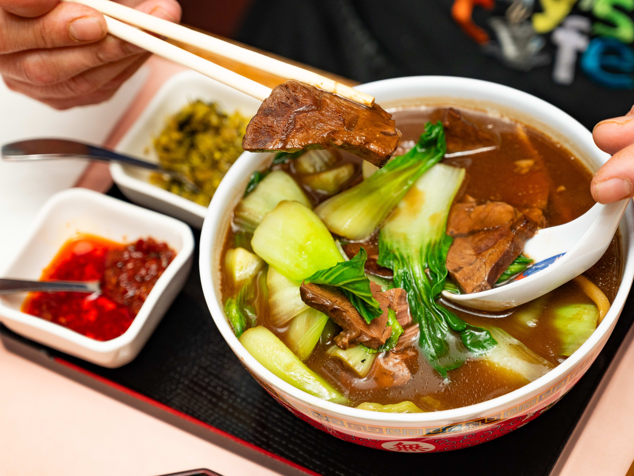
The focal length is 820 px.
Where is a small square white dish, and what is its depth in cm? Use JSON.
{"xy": [154, 127], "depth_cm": 48.1}
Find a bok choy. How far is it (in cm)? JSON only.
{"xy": [427, 266], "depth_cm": 34.7}
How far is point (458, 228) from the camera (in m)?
0.355
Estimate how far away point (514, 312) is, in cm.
33.6
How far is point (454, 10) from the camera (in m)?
0.616
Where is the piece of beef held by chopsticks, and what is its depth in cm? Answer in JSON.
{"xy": [321, 124], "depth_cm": 31.7}
